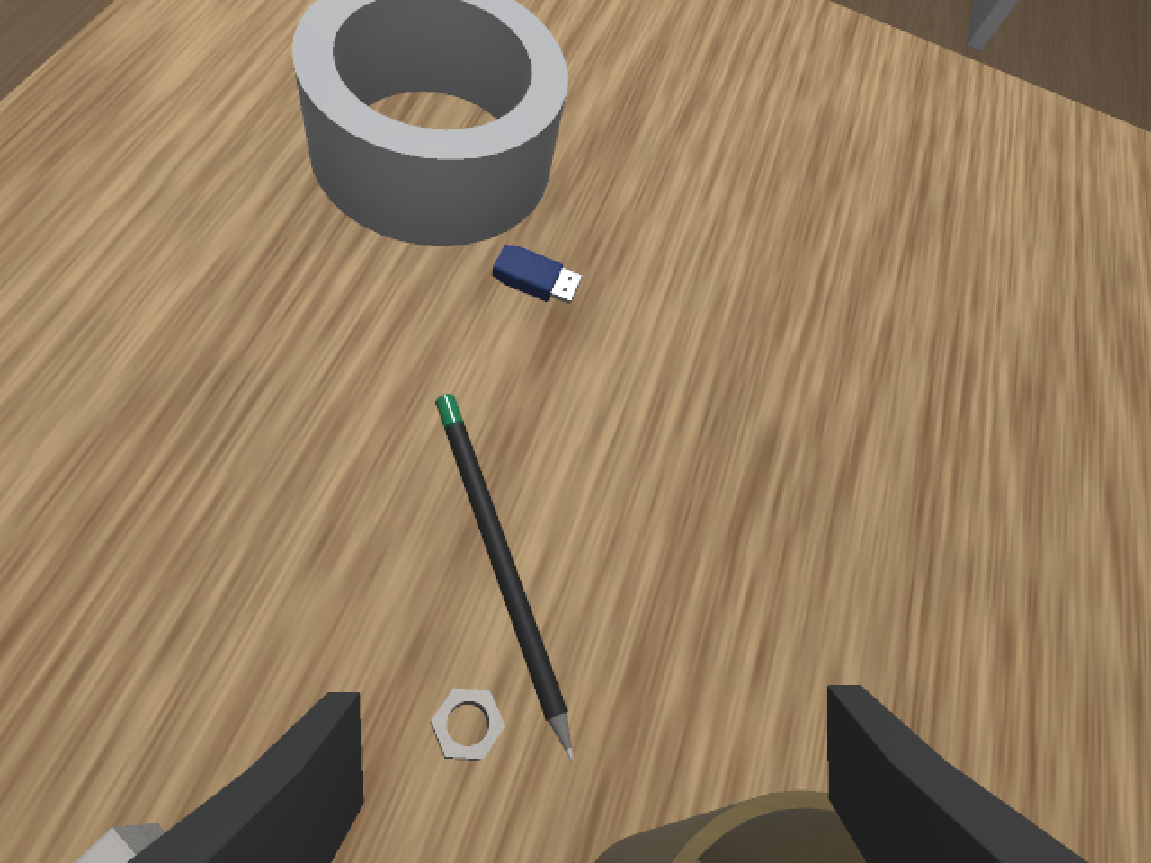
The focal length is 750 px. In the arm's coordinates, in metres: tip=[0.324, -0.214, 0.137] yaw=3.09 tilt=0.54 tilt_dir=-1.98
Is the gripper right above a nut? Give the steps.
Nut: at (491, 718)
Where the gripper would land: (524, 766)
Offset right in the picture ≈ -0.012 m
Offset up in the picture ≈ 0.012 m
Picture right, in the arm's axes = (cos(yaw), sin(yaw)) = (cos(3.09), sin(3.09)) = (-0.999, 0.052)
Picture up, in the arm's axes = (-sin(yaw), cos(yaw)) = (-0.052, -0.999)
Move = offset right · picture right + offset up · picture up = -0.012 · (-0.999, 0.052) + 0.012 · (-0.052, -0.999) = (0.011, -0.013) m
Goal = tip + move = (0.324, -0.214) + (0.011, -0.013) = (0.335, -0.227) m
Distance to move = √(0.011² + (-0.013)²) = 0.017 m
Lined up (within 0.02 m)? 0.017 < 0.02, so yes
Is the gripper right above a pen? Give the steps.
Pen: at (506, 572)
Where the gripper would land: (524, 766)
Offset right in the picture ≈ -0.008 m
Offset up in the picture ≈ 0.059 m
Picture right, in the arm's axes = (cos(yaw), sin(yaw)) = (cos(3.09), sin(3.09)) = (-0.999, 0.052)
Picture up, in the arm's axes = (-sin(yaw), cos(yaw)) = (-0.052, -0.999)
Move = offset right · picture right + offset up · picture up = -0.008 · (-0.999, 0.052) + 0.059 · (-0.052, -0.999) = (0.005, -0.059) m
Goal = tip + move = (0.324, -0.214) + (0.005, -0.059) = (0.329, -0.273) m
Distance to move = √(0.005² + (-0.059)²) = 0.059 m
Lined up (within 0.02 m)? 0.059 ≥ 0.02, so no
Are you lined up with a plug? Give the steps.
Plug: at (535, 274)
Where the gripper would land: (524, 766)
Offset right in the picture ≈ 0.000 m
Offset up in the picture ≈ 0.182 m
Picture right, in the arm's axes = (cos(yaw), sin(yaw)) = (cos(3.09), sin(3.09)) = (-0.999, 0.052)
Picture up, in the arm's axes = (-sin(yaw), cos(yaw)) = (-0.052, -0.999)
Move = offset right · picture right + offset up · picture up = 0.000 · (-0.999, 0.052) + 0.182 · (-0.052, -0.999) = (-0.009, -0.182) m
Goal = tip + move = (0.324, -0.214) + (-0.009, -0.182) = (0.315, -0.396) m
Distance to move = √((-0.009)² + (-0.182)²) = 0.182 m
Lined up (within 0.02 m)? 0.182 ≥ 0.02, so no
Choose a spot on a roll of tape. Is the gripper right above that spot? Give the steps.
Roll of tape: at (423, 164)
Where the gripper would land: (524, 766)
Offset right in the picture ≈ -0.046 m
Offset up in the picture ≈ 0.197 m
Picture right, in the arm's axes = (cos(yaw), sin(yaw)) = (cos(3.09), sin(3.09)) = (-0.999, 0.052)
Picture up, in the arm's axes = (-sin(yaw), cos(yaw)) = (-0.052, -0.999)
Move = offset right · picture right + offset up · picture up = -0.046 · (-0.999, 0.052) + 0.197 · (-0.052, -0.999) = (0.036, -0.199) m
Goal = tip + move = (0.324, -0.214) + (0.036, -0.199) = (0.360, -0.413) m
Distance to move = √(0.036² + (-0.199)²) = 0.202 m
Lined up (within 0.02 m)? 0.202 ≥ 0.02, so no
